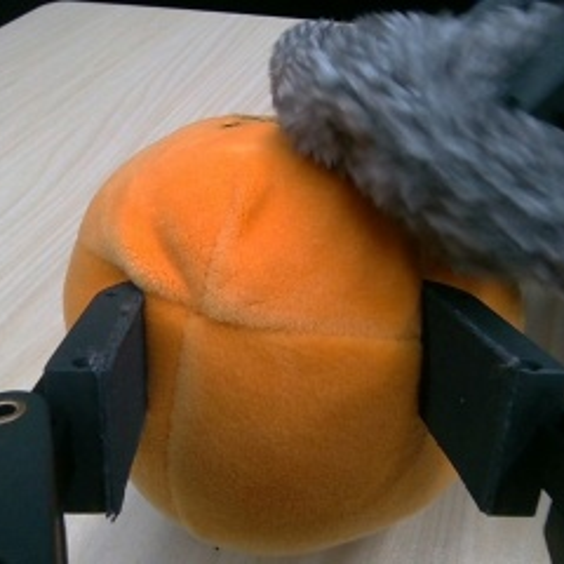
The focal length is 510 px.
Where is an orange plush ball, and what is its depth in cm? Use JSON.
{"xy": [266, 353], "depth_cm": 8.3}
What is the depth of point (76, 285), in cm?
10.6
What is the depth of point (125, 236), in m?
0.09
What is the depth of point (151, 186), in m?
0.10
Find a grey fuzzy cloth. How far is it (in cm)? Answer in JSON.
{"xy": [515, 177], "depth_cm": 9.3}
